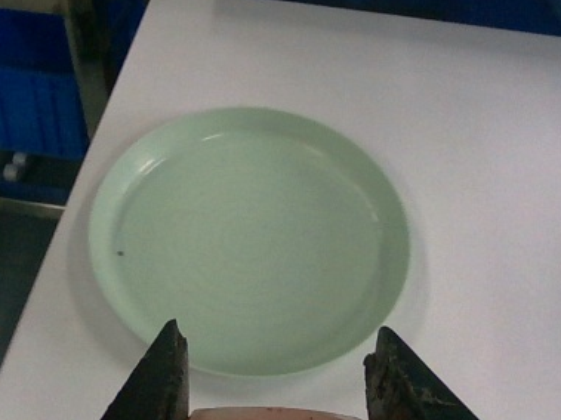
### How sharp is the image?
A bit soft and grainy.

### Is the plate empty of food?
Yes, it is empty.

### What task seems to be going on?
Possibly placing something on the plate, or picking up the plate.

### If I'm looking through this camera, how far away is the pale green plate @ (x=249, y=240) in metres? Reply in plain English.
About 0.346 m from the camera.

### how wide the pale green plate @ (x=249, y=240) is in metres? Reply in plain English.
I'd put it at 0.178 m.

